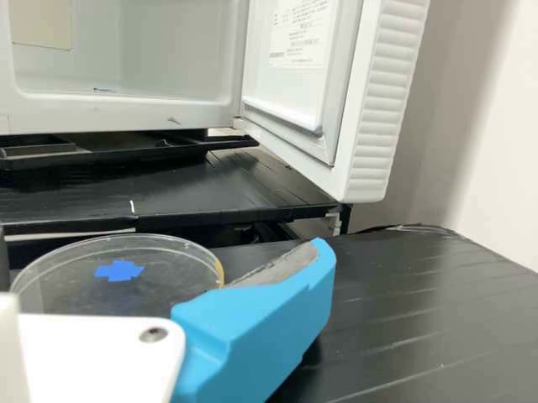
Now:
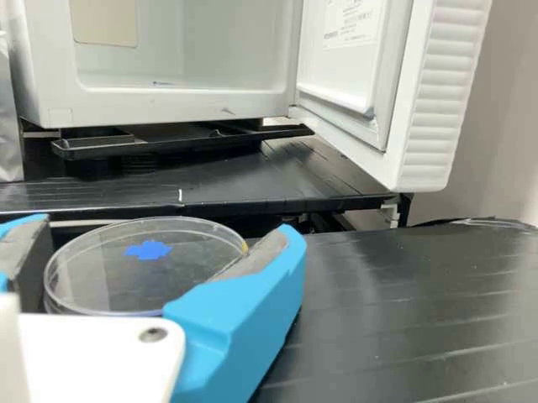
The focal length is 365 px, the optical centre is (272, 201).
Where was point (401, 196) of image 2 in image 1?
[343, 205]
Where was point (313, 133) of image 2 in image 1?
[258, 144]
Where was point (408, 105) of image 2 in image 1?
[354, 127]
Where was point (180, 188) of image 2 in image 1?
[131, 199]
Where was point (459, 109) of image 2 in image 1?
[395, 131]
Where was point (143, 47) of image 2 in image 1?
[78, 50]
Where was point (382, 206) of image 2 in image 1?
[327, 215]
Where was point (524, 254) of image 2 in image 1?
[448, 256]
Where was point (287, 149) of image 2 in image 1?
[233, 159]
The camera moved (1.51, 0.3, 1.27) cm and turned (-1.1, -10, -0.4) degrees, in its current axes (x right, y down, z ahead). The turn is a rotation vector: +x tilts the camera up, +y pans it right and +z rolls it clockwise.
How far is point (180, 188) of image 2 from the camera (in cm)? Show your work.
Match in image 1: (131, 199)
Lens distortion: small
With the camera's turn undone = (131, 199) rotated by (1.1, 10, 0.4) degrees = (200, 192)
Shift in x = 200 - 180 = 20 px
Pixels from centre = 200 - 272 = -72 px
Depth = (focal length * move right - pixels from centre * move ahead) / shift = (365 * 1.51 - (-72) * 1.27) / 20 = (551.15 - (-91.44)) / 20 = 642.59 / 20 = 32.1 cm
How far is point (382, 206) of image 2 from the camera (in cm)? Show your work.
Match in image 1: (327, 215)
Lens distortion: small
With the camera's turn undone = (327, 215) rotated by (1.1, 10, 0.4) degrees = (394, 209)
Shift in x = 394 - 382 = 12 px
Pixels from centre = 394 - 272 = 122 px
Depth = (focal length * move right - pixels from centre * move ahead) / shift = (365 * 1.51 - 122 * 1.27) / 12 = (551.15 - 154.94) / 12 = 396.21 / 12 = 33.0 cm
